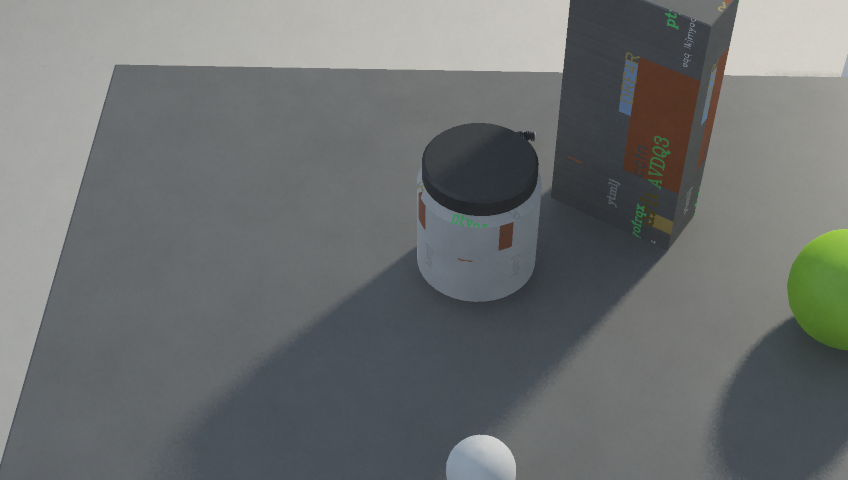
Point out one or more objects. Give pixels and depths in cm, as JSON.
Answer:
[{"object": "jar", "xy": [478, 212], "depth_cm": 81.6}]

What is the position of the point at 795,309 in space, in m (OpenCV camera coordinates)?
(0.229, 0.043, 0.835)

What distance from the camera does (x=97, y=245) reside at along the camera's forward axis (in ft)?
2.997

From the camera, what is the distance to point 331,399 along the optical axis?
82.5 cm

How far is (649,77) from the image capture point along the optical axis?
2.704ft

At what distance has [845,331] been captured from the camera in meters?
0.814

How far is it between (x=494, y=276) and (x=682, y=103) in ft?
0.519

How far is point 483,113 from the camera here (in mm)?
1007

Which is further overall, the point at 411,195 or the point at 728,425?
the point at 411,195

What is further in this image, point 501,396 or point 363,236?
point 363,236

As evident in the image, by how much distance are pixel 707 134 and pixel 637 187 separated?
0.187 feet

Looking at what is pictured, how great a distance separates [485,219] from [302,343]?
0.467ft

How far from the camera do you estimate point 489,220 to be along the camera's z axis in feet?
2.696

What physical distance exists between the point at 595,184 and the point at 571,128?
0.045m

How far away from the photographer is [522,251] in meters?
0.853

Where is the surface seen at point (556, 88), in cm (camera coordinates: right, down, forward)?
(10.1, -11.5, 102.7)

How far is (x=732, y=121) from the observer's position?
1.001 meters

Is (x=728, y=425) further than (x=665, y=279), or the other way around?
(x=665, y=279)
